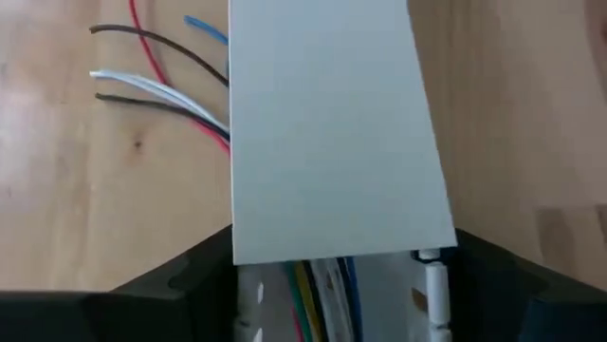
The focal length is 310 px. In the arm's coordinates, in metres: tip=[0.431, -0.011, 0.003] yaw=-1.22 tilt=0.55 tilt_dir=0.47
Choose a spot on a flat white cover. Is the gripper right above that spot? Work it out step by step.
Flat white cover: at (326, 133)
Spot straight below the gripper: (334, 227)
Gap right in the picture ≈ -0.002 m
Gap up in the picture ≈ 0.023 m
Picture right, in the arm's axes = (cos(yaw), sin(yaw)) = (cos(-1.22), sin(-1.22)) = (0.344, -0.939)
Picture up, in the arm's axes = (-sin(yaw), cos(yaw)) = (0.939, 0.344)
Move = gap right × picture right + gap up × picture up = -0.002 × (0.344, -0.939) + 0.023 × (0.939, 0.344) = (0.021, 0.010) m
Target = tip + move = (0.431, -0.011) + (0.021, 0.010) = (0.452, -0.001) m
Length of the move = √(0.021² + 0.010²) = 0.023 m
Lined up (within 0.02 m)? 0.023 ≥ 0.02, so no
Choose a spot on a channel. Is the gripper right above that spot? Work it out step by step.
Channel: at (318, 294)
Spot straight below the gripper: (334, 227)
Gap right in the picture ≈ -0.006 m
Gap up in the picture ≈ -0.022 m
Picture right, in the arm's axes = (cos(yaw), sin(yaw)) = (cos(-1.22), sin(-1.22)) = (0.344, -0.939)
Picture up, in the arm's axes = (-sin(yaw), cos(yaw)) = (0.939, 0.344)
Move = gap right × picture right + gap up × picture up = -0.006 × (0.344, -0.939) + (-0.022) × (0.939, 0.344) = (-0.023, -0.002) m
Target = tip + move = (0.431, -0.011) + (-0.023, -0.002) = (0.408, -0.013) m
Length of the move = √((-0.023)² + (-0.002)²) = 0.023 m
Lined up (within 0.02 m)? 0.023 ≥ 0.02, so no
